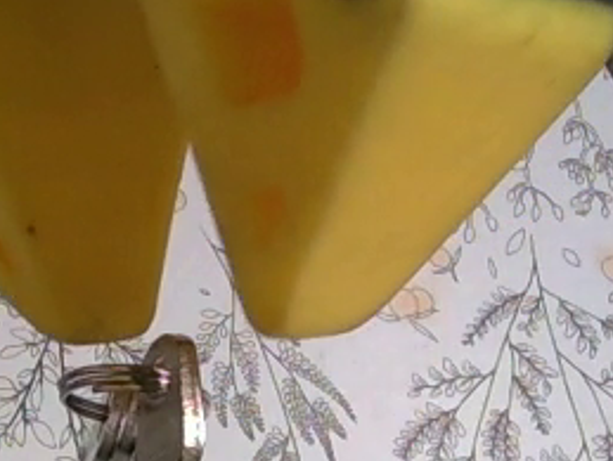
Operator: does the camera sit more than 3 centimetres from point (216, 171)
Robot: yes
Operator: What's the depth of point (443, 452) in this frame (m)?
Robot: about 0.253 metres
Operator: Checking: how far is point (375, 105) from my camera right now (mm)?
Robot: about 68 millimetres
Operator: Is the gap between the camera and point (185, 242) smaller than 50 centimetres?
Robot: yes
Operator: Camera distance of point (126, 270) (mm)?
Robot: about 114 millimetres
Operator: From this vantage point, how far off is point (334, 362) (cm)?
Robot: about 25.9 centimetres
